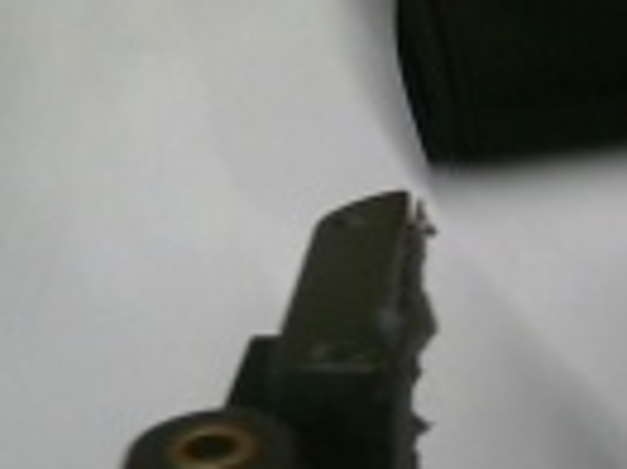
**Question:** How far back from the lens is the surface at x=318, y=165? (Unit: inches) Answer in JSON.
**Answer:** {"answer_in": 6.5}

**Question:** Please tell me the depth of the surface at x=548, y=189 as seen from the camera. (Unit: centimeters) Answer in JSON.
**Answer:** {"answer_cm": 15.6}

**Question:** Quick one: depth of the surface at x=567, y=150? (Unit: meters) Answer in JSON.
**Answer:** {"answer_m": 0.158}

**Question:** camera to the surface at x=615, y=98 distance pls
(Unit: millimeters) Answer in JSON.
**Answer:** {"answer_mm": 156}

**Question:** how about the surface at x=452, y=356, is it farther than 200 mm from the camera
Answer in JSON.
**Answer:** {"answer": false}

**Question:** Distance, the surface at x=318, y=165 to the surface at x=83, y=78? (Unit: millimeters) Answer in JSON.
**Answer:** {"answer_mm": 46}

